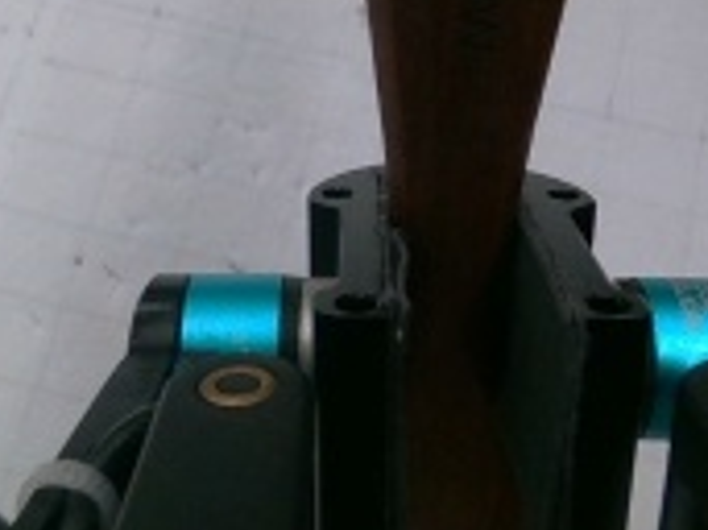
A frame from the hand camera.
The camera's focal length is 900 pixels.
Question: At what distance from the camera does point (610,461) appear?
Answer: 0.079 m.

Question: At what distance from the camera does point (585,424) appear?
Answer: 0.077 m.

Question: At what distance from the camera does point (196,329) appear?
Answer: 0.080 m.

